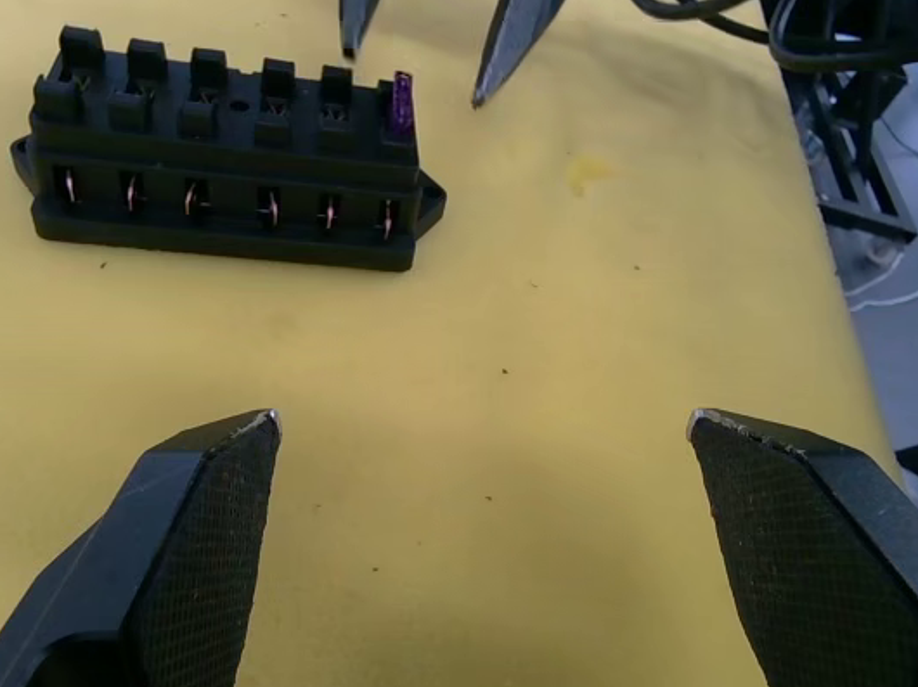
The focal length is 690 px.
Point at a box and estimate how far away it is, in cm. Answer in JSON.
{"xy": [224, 175], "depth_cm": 15.6}
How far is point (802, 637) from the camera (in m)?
0.07
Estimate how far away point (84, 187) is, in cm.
15.5
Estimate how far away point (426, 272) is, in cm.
17.3
